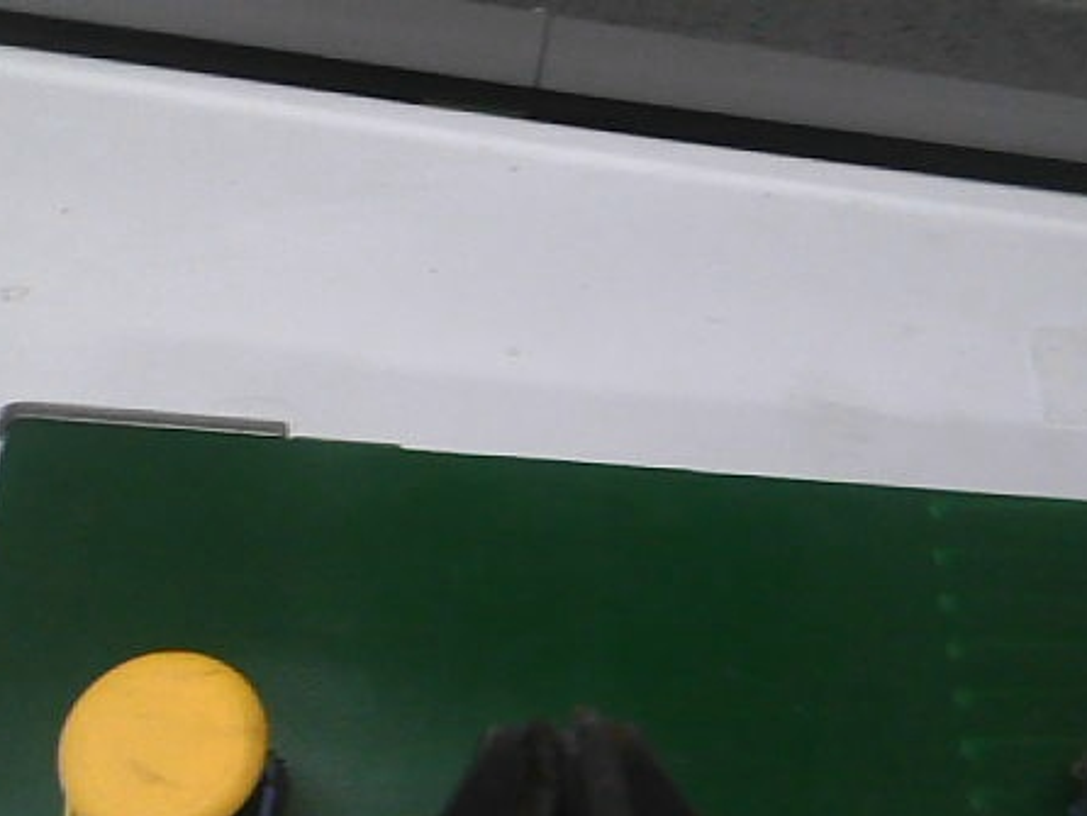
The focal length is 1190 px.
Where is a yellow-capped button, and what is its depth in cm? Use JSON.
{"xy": [162, 749], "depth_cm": 24.9}
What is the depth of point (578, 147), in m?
0.499
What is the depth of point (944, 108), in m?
0.495
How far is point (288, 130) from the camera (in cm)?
48.1
